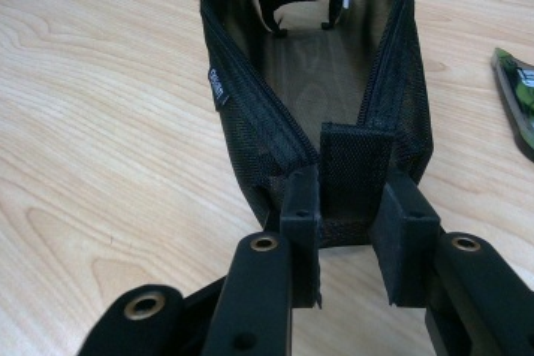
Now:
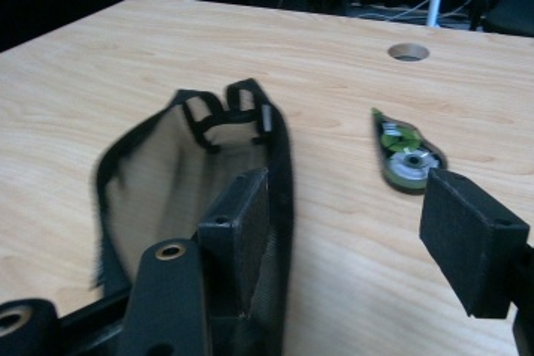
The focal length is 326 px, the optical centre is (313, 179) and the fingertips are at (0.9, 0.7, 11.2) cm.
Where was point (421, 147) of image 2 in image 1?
out of view
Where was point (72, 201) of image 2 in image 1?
[106, 143]
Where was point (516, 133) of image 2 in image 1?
out of view
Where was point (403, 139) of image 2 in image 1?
out of view
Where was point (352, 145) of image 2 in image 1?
[467, 98]
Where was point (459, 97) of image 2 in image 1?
out of view
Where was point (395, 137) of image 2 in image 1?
out of view
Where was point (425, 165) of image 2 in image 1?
out of view
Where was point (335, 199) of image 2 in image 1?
[453, 171]
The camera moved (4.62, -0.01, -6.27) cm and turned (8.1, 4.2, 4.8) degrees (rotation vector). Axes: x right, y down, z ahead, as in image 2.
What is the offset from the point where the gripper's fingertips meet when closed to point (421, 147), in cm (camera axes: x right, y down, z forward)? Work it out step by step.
In image 1: out of view, so can't triangulate
Depth ≈ 25.3 cm
Right of the camera = (x - centre x) · depth / focal length = (421 - 313) · 25.3 / 326 = 8.4 cm
Down from the camera = (y - centre y) · depth / focal length = (147 - 179) · 25.3 / 326 = -2.5 cm
From the fingertips = (right, down, depth) - fingertips = (8.4, -2.5, 25.3) - (0.9, 0.7, 11.2) = (7.5, -3.2, 14.1) cm
Would the fingertips close on that exact spot? no
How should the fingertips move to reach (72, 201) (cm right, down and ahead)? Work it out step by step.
In image 1: (106, 143)
Lens distortion: small
Without the rotation = (106, 143) rotated by (-8.1, -4.2, -4.8) degrees = (71, 208)
Parallax in y = 208 - 201 = 7 px, too small to triangulate
Depth ≈ 25.8 cm
Right of the camera ≈ -19.3 cm
Down from the camera ≈ 1.8 cm
From the fingertips = (right, down, depth) - fingertips = (-19.3, 1.8, 25.8) - (0.9, 0.7, 11.2) = (-20.2, 1.1, 14.6) cm
Would the fingertips close on that exact spot? no
